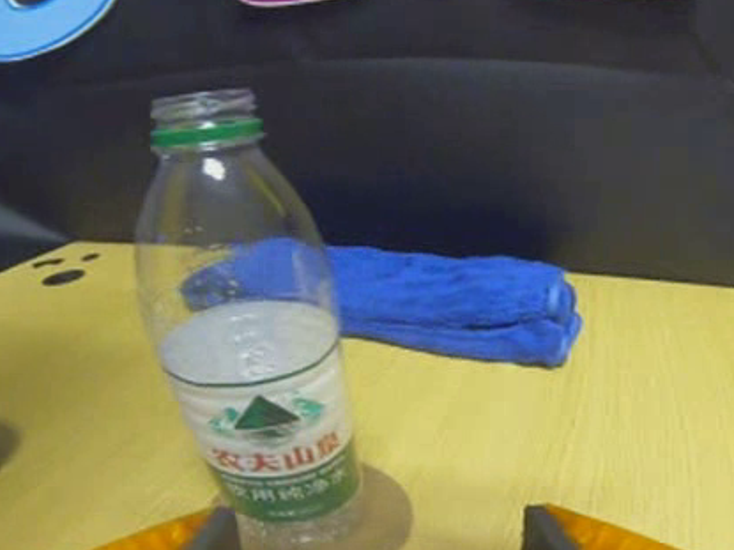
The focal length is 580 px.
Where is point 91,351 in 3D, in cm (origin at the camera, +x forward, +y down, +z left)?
(49.0, 7.2, 25.4)

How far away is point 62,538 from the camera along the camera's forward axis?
0.852 ft

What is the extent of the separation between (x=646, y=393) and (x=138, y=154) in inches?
24.19

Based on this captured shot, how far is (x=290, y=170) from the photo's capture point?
63.4 centimetres

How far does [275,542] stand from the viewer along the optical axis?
24.3 centimetres

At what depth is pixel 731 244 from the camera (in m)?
0.538

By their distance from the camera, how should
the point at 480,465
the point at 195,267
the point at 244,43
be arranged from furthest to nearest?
the point at 244,43 > the point at 480,465 > the point at 195,267

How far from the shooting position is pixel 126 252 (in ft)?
2.503

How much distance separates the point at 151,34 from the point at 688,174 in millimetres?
580

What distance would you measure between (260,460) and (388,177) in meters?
0.455

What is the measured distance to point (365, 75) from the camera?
54.7cm

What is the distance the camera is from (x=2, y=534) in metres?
0.259

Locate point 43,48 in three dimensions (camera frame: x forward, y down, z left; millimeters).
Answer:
(579, -329, 384)

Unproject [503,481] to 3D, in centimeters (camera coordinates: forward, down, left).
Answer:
(30.0, 12.9, -7.8)

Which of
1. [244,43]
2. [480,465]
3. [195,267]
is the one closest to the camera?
[195,267]

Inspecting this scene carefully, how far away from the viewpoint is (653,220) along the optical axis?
21.87 inches

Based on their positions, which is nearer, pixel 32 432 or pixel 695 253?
pixel 32 432

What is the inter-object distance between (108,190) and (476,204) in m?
0.466

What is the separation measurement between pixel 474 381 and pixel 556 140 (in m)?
0.290

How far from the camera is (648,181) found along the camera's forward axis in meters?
0.533

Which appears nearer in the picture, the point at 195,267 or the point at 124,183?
the point at 195,267

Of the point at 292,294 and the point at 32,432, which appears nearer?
the point at 292,294

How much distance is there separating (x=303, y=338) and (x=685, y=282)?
1.766 feet
